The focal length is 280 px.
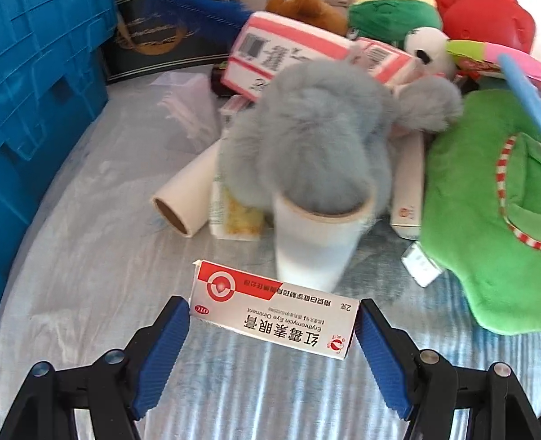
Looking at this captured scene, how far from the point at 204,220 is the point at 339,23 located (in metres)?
0.310

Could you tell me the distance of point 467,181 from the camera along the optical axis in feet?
0.536

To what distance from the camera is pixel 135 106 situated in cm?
35.4

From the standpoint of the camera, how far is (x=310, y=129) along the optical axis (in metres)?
0.114

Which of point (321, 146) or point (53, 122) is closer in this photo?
point (321, 146)

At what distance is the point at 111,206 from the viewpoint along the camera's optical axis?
0.776 feet

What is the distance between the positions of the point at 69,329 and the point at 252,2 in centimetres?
61.3

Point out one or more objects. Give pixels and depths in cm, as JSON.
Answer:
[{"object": "flat cardboard ointment box", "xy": [270, 314], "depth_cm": 10.5}, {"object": "white paper cup", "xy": [317, 235], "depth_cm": 11.8}]

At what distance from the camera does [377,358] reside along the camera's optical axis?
8.3cm

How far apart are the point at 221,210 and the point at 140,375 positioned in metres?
0.126

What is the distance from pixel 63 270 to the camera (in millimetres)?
195

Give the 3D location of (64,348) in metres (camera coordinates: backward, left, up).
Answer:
(-0.155, 0.161, -0.099)

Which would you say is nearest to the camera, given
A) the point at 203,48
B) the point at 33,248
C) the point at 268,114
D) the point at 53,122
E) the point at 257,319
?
the point at 257,319

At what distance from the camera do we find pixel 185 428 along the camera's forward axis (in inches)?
5.13

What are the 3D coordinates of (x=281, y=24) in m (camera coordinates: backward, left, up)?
(-0.207, -0.011, 0.178)

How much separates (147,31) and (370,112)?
1.503 feet

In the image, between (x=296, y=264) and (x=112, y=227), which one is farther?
(x=112, y=227)

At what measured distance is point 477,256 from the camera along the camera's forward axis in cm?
14.7
